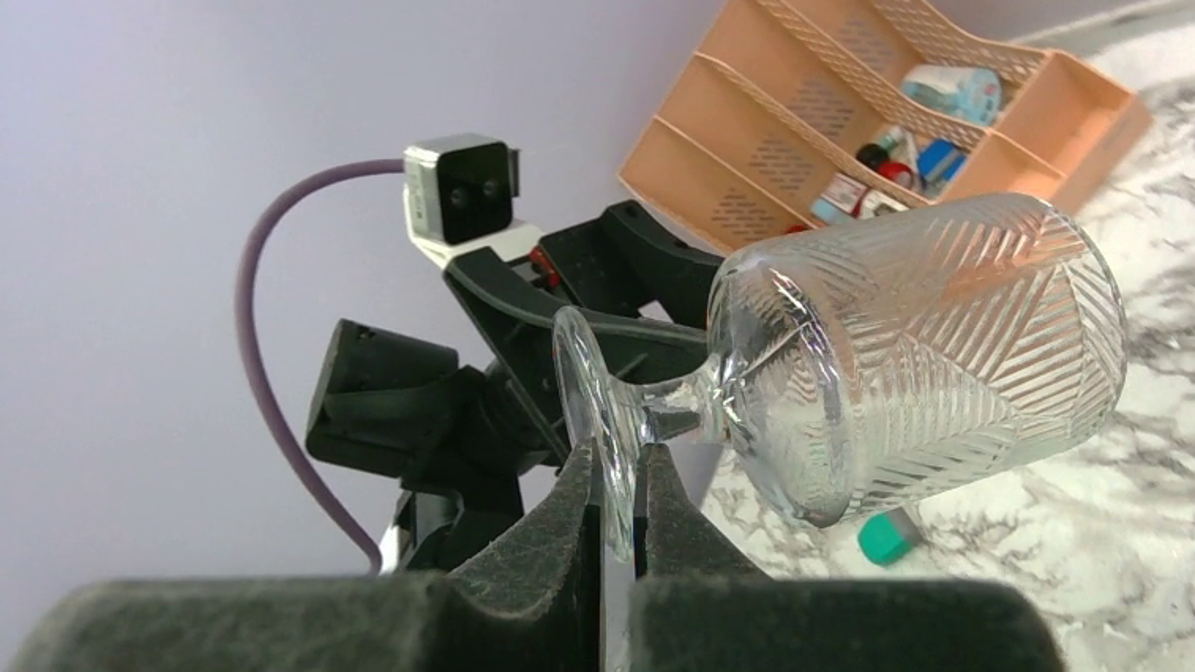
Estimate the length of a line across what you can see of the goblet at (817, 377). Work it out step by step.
Actual span ≈ 12.1 cm
Edges: (572, 439), (1120, 302)
Span in the image = √((1120 - 572)² + (439 - 302)²) = 565 px
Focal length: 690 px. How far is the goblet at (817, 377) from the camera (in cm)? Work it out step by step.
Distance from the camera = focal length · actual span / span in the image = 690 · 12.1 / 565 = 14.8 cm
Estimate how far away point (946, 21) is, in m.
0.70
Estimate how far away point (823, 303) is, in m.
0.13
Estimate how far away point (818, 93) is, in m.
0.82
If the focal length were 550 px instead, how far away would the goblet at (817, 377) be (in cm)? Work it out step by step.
Distance from the camera = focal length · actual span / span in the image = 550 · 12.1 / 565 = 11.8 cm
